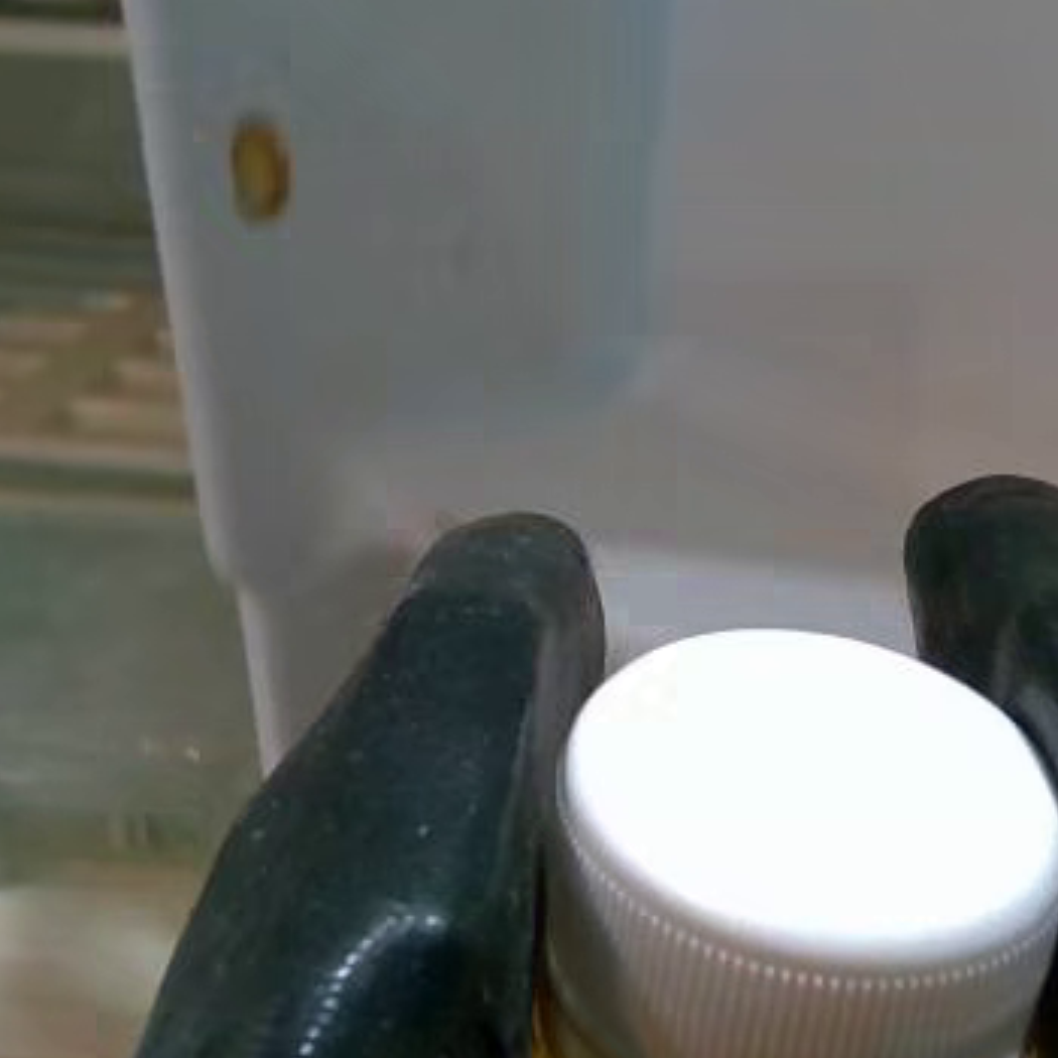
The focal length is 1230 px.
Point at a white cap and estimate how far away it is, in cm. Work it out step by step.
Pixel: (808, 856)
Edge pixels: (559, 836), (1051, 946)
Size in pixels = √((1051 − 559)² + (946 − 836)²) = 504 px
Physical size ≈ 2.5 cm
Distance from the camera = focal length × physical size / size in pixels = 1230 × 2.5 / 504 = 6.1 cm
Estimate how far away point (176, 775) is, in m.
0.557
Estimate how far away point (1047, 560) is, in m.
0.080
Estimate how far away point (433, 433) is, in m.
0.212
